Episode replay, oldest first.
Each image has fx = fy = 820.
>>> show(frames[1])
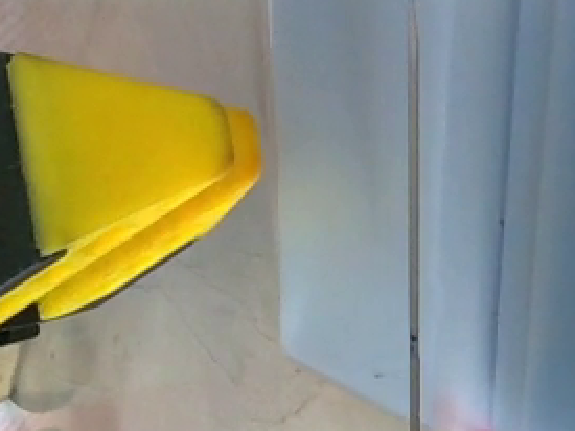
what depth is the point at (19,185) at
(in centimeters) 14.4
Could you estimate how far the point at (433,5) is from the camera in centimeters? 15.0
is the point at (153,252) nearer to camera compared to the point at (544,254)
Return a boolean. false
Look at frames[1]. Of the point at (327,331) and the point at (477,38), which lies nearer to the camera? point at (477,38)
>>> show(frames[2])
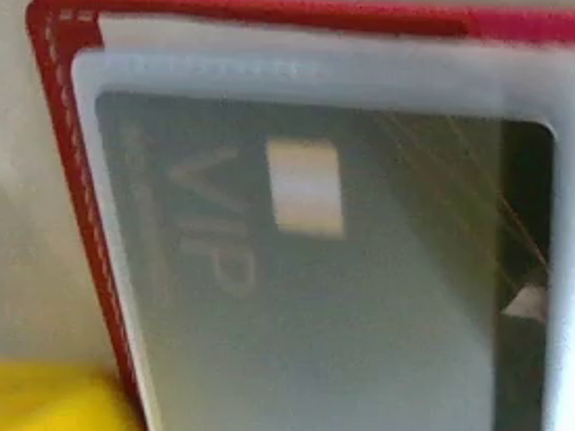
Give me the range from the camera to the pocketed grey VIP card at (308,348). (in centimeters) 10.0
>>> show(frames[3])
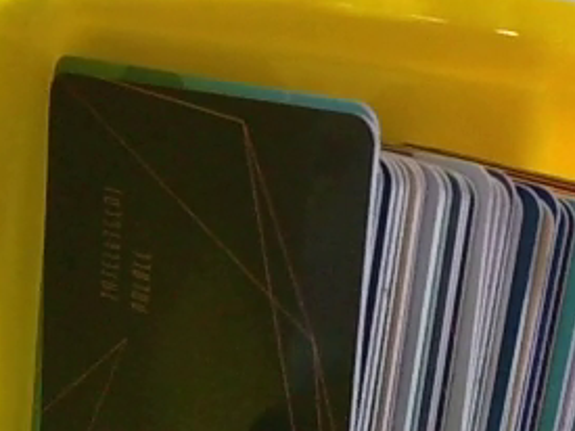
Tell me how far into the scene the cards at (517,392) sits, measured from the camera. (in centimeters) 8.4
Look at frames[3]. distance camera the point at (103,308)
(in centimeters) 8.8
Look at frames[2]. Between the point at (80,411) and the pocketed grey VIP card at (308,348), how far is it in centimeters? 4.4
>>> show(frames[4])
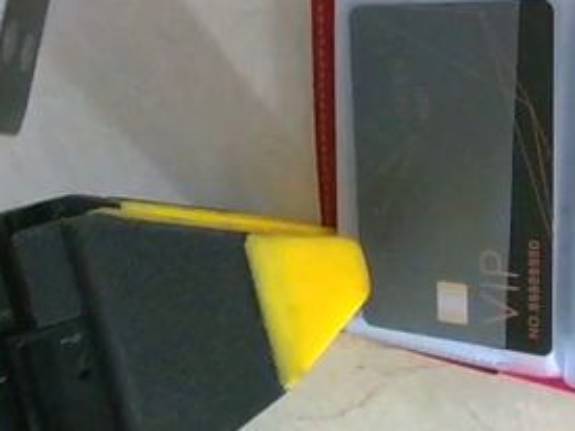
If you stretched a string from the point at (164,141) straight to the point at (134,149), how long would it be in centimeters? 1.5
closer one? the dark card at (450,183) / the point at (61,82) dark card at (450,183)
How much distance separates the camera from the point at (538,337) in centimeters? 19.4
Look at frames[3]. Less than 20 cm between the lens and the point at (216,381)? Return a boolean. true
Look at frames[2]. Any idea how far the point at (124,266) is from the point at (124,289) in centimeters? 0.4
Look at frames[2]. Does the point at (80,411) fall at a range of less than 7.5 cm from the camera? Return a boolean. false
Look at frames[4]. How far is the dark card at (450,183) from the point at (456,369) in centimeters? 5.6
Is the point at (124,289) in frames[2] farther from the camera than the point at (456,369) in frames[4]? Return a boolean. false
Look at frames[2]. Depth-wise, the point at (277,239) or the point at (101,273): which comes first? point at (277,239)
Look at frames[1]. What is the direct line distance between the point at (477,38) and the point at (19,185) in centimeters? 8.3
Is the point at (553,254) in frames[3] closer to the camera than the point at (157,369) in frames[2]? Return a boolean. true
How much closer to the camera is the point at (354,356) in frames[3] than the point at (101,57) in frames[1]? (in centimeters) 25.9
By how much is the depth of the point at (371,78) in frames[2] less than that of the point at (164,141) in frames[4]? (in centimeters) 19.3
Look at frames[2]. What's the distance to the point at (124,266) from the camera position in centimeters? 11.0
